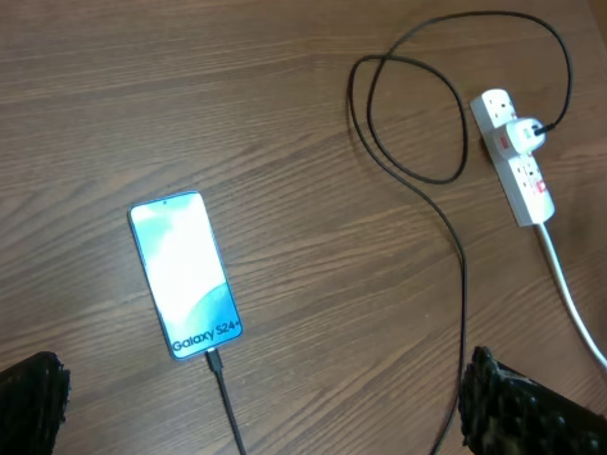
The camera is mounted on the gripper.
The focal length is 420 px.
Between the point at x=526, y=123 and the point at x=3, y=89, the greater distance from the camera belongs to the point at x=526, y=123.
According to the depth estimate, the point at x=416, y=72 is 61.3 cm from the camera.
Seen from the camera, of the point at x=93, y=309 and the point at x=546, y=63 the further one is the point at x=546, y=63.
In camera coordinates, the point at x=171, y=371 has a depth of 39.4 cm.
